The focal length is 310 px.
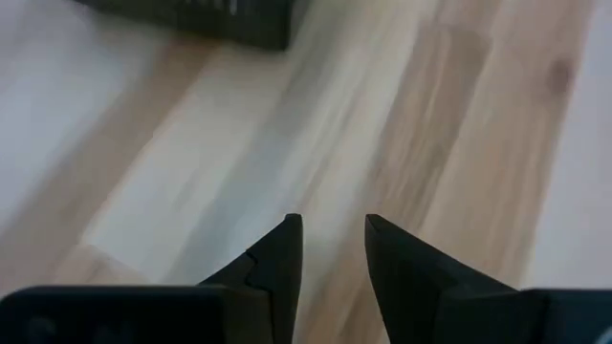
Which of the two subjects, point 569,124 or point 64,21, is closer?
point 569,124

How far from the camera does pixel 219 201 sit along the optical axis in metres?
0.15

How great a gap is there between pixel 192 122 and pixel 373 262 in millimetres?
119

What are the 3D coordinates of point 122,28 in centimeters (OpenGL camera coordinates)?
(-11.3, 9.0, -18.7)

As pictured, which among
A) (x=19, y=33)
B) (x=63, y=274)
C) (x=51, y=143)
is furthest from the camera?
(x=19, y=33)

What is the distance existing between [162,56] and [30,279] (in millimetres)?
128

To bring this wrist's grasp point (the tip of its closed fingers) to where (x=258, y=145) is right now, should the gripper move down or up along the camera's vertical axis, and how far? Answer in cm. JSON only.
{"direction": "up", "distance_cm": 3.4}

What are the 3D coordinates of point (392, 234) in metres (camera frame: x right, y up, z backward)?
(0.024, -0.017, -0.087)

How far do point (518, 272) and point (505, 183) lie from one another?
0.138ft

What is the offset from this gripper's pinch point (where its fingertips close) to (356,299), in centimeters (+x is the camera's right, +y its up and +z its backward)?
(1.0, -3.4, -2.1)

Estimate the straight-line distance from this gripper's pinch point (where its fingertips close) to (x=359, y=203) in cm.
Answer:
4.1

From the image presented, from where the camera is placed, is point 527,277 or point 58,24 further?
point 58,24

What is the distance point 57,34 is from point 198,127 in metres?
0.12

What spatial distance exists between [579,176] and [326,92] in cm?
13.4

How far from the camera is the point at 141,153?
0.16 m

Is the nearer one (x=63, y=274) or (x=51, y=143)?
(x=63, y=274)

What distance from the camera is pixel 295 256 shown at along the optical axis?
0.286 feet

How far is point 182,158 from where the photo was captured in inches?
6.13

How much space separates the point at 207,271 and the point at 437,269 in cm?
10.2

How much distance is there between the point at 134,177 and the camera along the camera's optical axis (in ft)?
0.50

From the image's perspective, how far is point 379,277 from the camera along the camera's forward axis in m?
0.09

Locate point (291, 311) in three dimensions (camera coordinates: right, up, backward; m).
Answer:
(-0.004, -0.036, -0.081)

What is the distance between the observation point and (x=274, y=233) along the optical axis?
88mm

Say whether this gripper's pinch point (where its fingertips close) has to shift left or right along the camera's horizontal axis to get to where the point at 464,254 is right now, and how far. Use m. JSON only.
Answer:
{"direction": "right", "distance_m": 0.060}

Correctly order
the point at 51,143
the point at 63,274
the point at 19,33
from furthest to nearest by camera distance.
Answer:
the point at 19,33 > the point at 51,143 > the point at 63,274

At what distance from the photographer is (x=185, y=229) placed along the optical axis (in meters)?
0.14

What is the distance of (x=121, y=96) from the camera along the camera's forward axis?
0.558ft
